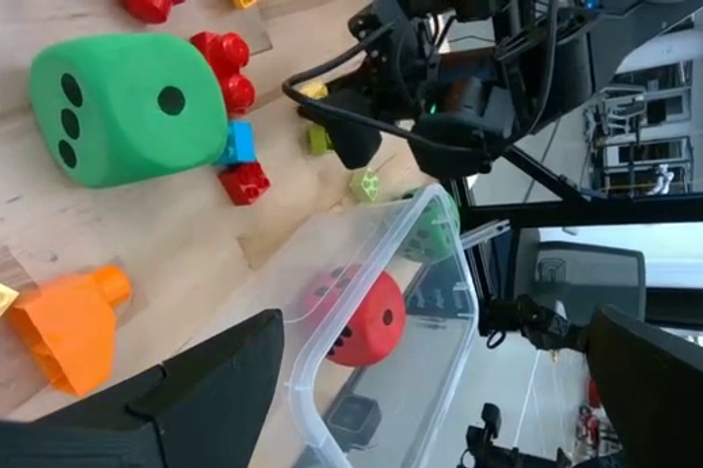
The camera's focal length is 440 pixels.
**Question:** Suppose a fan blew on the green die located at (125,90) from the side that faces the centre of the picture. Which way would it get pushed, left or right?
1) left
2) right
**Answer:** 1

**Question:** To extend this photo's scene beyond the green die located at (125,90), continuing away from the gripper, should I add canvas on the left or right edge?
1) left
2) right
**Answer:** 1

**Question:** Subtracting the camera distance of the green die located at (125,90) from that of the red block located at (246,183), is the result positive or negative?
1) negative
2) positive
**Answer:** 2

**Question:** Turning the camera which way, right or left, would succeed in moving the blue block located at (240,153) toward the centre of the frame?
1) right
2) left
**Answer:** 2

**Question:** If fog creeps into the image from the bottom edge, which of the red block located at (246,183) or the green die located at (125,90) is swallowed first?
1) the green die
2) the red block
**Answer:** 2

